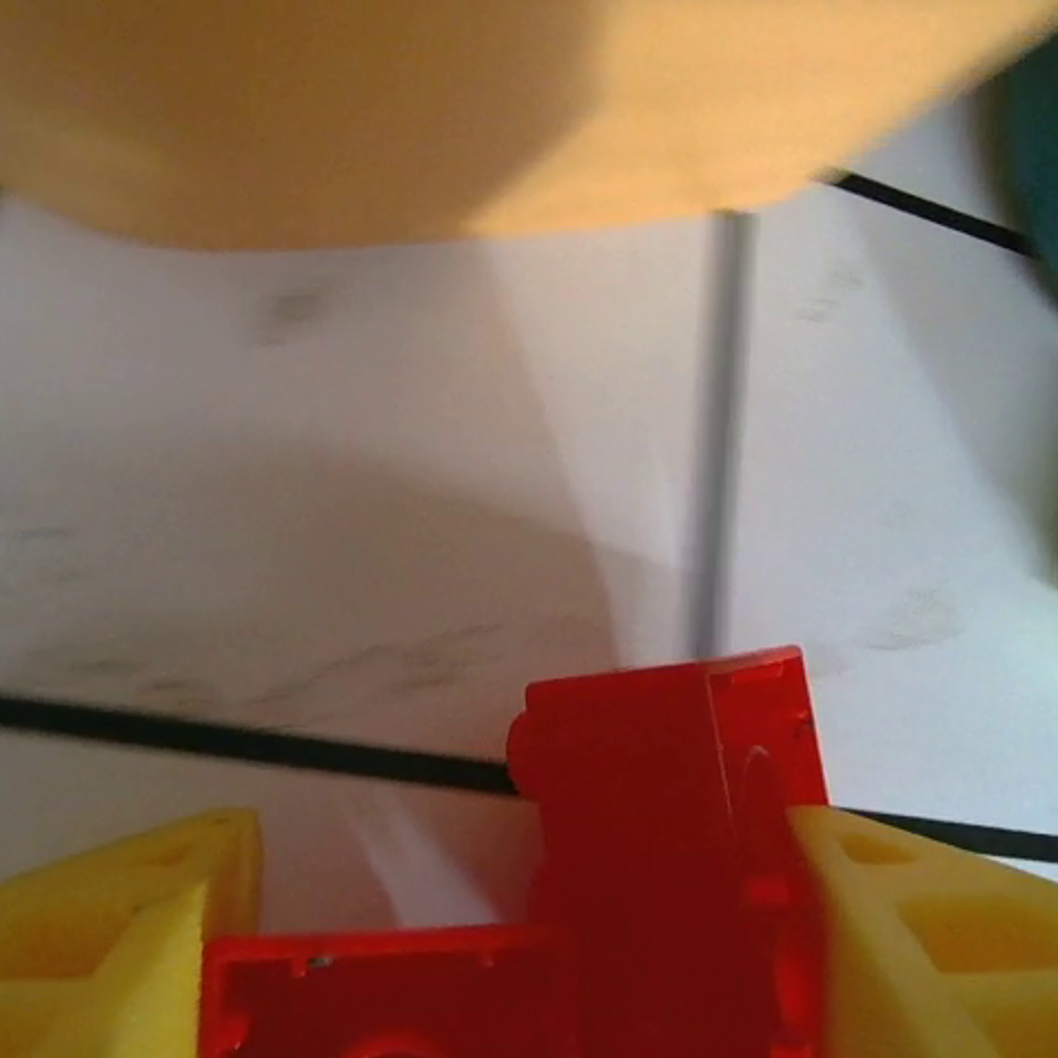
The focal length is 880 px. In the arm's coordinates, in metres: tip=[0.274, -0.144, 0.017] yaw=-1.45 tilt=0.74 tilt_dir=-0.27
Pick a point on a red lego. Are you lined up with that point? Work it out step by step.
Red lego: at (675, 843)
Going straight down, the gripper lands at: (464, 845)
Gap right in the picture ≈ 0.013 m
Gap up in the picture ≈ 0.002 m
Picture right, in the arm's axes = (cos(yaw), sin(yaw)) = (cos(-1.45), sin(-1.45)) = (0.121, -0.993)
Picture up, in the arm's axes = (-sin(yaw), cos(yaw)) = (0.993, 0.121)
Move = gap right · picture right + gap up · picture up = 0.013 · (0.121, -0.993) + 0.002 · (0.993, 0.121) = (0.004, -0.013) m
Target = tip + move = (0.274, -0.144) + (0.004, -0.013) = (0.278, -0.157) m
Length of the move = √(0.004² + (-0.013)²) = 0.014 m
Lined up (within 0.02 m)? 0.014 < 0.02, so yes
